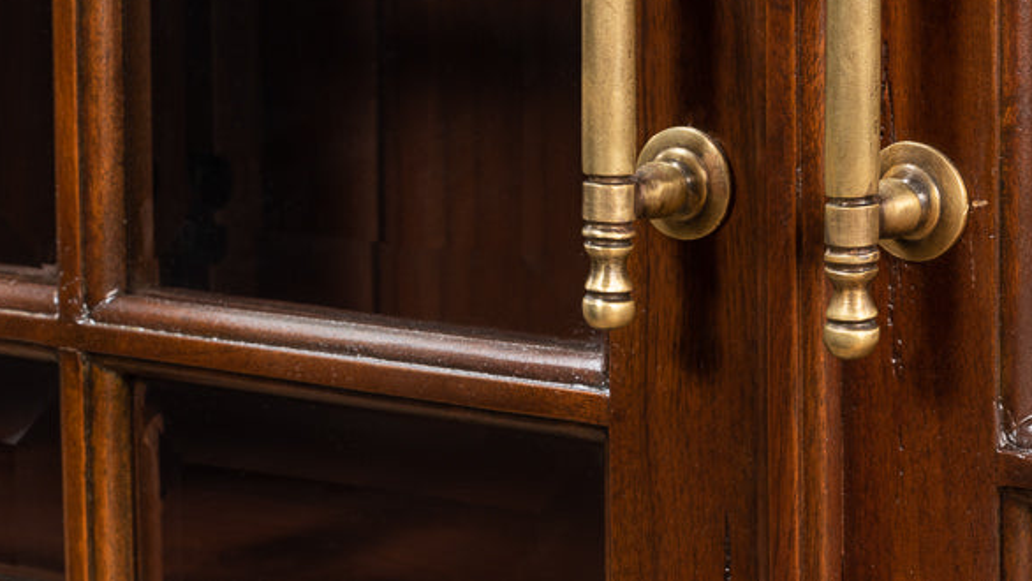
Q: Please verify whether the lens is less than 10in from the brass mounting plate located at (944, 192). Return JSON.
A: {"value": false}
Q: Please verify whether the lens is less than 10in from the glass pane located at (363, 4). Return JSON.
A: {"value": false}
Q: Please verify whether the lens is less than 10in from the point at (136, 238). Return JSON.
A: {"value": false}
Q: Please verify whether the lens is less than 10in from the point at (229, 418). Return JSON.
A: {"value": false}
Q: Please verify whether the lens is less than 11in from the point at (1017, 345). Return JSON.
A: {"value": false}
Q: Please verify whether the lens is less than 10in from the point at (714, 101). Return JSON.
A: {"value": false}
